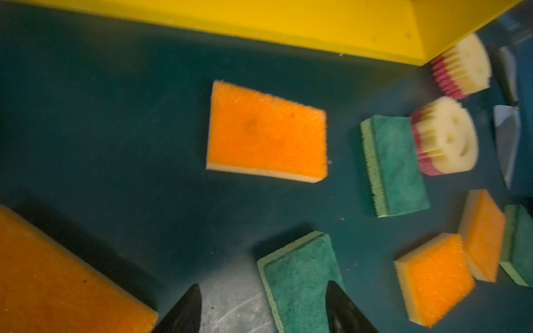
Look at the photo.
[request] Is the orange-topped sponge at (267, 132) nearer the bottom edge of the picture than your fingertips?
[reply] no
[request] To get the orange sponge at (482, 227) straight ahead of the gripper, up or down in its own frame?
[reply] down
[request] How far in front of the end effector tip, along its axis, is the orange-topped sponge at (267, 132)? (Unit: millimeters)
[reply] 114 millimeters
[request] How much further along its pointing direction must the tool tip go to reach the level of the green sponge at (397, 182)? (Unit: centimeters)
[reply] 13.8 centimeters
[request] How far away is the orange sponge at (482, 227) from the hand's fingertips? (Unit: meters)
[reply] 0.385 meters
